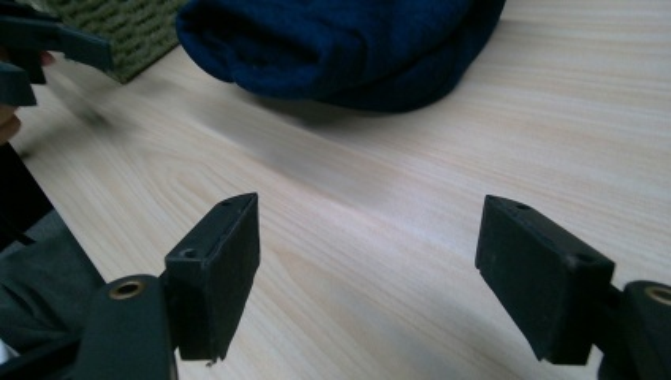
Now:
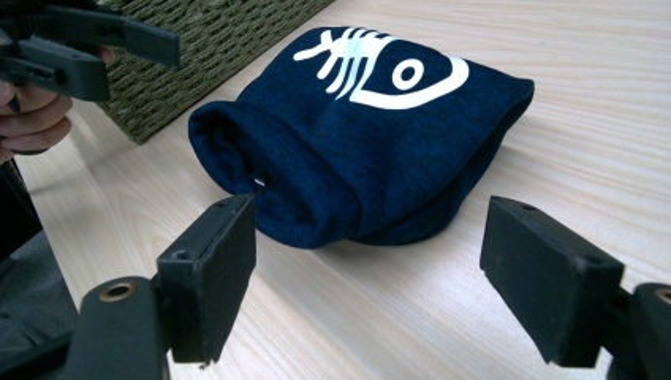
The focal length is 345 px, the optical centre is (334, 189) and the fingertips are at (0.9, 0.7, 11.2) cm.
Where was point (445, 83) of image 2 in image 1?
out of view
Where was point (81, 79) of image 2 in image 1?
out of view
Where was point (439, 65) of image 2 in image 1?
out of view
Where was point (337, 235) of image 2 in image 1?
[342, 69]
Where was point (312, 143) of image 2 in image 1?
[308, 10]
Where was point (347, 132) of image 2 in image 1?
out of view
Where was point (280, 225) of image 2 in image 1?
[281, 74]
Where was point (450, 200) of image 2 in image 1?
[456, 52]
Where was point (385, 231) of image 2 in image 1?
[392, 79]
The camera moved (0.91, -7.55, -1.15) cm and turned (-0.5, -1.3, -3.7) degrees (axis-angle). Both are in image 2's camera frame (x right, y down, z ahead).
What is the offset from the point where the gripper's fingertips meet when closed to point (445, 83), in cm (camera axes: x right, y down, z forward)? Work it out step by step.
Match in image 1: out of view, so can't triangulate
Estimated depth ≈ 19.6 cm
Right of the camera = (x − centre x) × depth / focal length = (445 − 334) × 19.6 / 345 = 6.3 cm
Down from the camera = (y − centre y) × depth / focal length = (83 − 189) × 19.6 / 345 = -6.0 cm
From the fingertips = (right, down, depth) − fingertips = (6.3, -6.0, 19.6) − (0.9, 0.7, 11.2) = (5.4, -6.7, 8.4) cm
Would the fingertips close on that exact spot? no
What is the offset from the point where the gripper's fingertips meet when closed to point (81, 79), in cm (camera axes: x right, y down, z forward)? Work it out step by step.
Match in image 1: out of view, so can't triangulate
Estimated depth ≈ 17.6 cm
Right of the camera ≈ -13.1 cm
Down from the camera ≈ -5.7 cm
From the fingertips = (right, down, depth) − fingertips = (-13.1, -5.7, 17.6) − (0.9, 0.7, 11.2) = (-14.0, -6.4, 6.4) cm
Would the fingertips close on that exact spot? no
